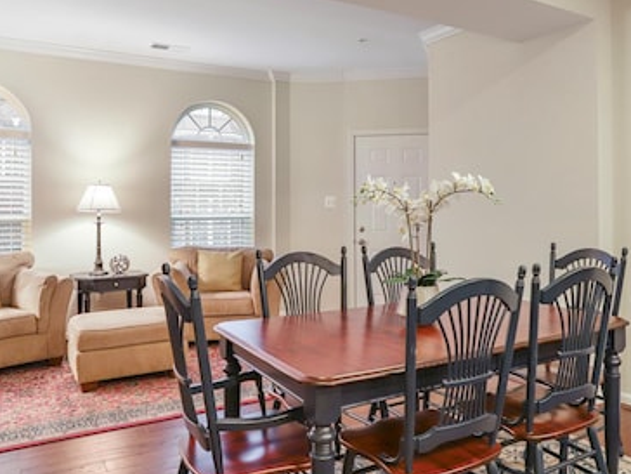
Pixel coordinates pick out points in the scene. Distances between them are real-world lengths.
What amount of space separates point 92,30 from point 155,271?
7.57ft

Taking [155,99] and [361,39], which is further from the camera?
[155,99]

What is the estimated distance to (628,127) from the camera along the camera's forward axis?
10.9 feet

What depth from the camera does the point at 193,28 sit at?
4927 mm

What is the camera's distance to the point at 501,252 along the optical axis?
4.01m

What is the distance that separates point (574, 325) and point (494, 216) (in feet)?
6.79

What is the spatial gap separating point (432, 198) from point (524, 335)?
25.7 inches

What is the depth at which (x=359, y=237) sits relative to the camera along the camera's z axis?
638 centimetres

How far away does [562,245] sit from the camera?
3.58 metres

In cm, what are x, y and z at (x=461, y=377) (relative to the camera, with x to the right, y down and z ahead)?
(47, 44, 182)

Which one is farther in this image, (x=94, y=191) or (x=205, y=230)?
(x=205, y=230)

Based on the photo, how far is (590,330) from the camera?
6.84 ft

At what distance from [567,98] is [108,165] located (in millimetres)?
4243

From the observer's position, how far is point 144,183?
6004mm

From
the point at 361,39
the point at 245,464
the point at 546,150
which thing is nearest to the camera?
the point at 245,464

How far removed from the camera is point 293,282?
9.95 ft

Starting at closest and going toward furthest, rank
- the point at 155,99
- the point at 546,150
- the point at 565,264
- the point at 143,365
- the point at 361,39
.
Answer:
1. the point at 565,264
2. the point at 546,150
3. the point at 143,365
4. the point at 361,39
5. the point at 155,99

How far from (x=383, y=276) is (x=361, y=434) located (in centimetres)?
122

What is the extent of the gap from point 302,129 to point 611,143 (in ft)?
12.3

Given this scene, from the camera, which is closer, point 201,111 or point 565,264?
point 565,264

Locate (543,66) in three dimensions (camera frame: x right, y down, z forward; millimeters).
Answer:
(1492, -1114, 3646)

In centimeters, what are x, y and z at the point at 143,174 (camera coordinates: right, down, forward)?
(-168, -62, 599)

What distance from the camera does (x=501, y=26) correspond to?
352 centimetres
